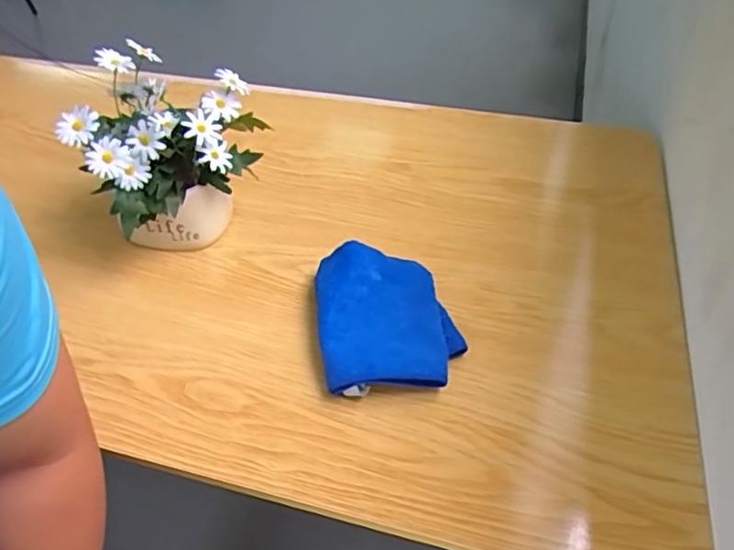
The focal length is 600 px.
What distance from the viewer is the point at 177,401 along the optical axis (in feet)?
1.63

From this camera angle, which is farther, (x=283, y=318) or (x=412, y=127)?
(x=412, y=127)

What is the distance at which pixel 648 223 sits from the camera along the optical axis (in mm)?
649

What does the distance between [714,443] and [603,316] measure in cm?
15.1

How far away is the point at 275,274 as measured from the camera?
60.6 cm

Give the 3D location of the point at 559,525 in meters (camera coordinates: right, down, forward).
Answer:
(0.132, 0.172, 0.417)

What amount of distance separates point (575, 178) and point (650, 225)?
0.10 metres

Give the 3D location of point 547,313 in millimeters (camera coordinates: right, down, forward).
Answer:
(168, 35, 559)

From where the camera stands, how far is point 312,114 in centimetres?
83.9

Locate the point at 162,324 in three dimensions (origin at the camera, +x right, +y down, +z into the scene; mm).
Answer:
(-190, 46, 558)

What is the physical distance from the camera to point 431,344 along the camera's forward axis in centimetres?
50.8

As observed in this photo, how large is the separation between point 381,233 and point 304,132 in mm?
238

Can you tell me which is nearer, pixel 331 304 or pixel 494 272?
pixel 331 304

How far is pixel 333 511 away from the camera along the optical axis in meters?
0.43

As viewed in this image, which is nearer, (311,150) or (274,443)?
(274,443)

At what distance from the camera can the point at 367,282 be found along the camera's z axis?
1.785 feet

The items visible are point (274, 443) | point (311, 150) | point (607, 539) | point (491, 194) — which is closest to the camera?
point (607, 539)

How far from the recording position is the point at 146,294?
58.6 centimetres

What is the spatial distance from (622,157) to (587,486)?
429mm

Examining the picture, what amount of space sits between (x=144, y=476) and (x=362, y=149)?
77.8cm

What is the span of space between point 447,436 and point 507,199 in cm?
31.4

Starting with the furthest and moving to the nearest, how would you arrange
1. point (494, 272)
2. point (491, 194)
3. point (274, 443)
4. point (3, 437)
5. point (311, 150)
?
point (311, 150) > point (491, 194) > point (494, 272) > point (274, 443) > point (3, 437)

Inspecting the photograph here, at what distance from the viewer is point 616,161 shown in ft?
2.34
